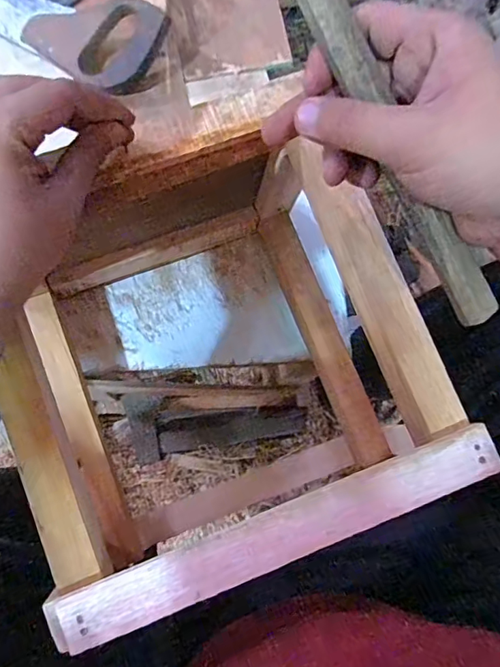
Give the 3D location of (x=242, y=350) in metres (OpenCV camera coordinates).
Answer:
(-0.009, 0.020, 0.503)

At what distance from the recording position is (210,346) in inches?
19.57

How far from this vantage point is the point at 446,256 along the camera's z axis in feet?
0.886

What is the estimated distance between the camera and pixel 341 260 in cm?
34.8

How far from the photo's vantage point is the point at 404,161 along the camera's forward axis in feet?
0.800

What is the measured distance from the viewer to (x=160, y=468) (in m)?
0.762

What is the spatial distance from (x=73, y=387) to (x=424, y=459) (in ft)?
0.967

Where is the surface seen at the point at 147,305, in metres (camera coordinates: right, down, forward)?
(-0.108, -0.028, 0.501)

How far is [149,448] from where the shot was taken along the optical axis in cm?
76.1

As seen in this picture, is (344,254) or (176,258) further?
(176,258)

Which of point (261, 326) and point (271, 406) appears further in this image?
point (271, 406)

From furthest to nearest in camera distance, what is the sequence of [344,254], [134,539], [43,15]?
[43,15], [134,539], [344,254]

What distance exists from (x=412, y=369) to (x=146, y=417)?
1.718 ft

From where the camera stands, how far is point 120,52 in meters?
0.539

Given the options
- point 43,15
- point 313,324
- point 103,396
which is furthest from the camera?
point 103,396

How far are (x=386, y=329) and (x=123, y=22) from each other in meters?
0.454

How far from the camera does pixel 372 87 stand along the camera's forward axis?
24.9cm

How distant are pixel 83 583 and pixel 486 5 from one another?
1343 millimetres

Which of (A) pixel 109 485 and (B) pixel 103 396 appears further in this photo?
(B) pixel 103 396

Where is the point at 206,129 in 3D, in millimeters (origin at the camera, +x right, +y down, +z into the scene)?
(-31, -135, 328)

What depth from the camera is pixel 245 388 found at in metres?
0.795

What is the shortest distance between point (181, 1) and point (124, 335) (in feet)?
1.367

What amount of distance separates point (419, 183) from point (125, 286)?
0.333 meters
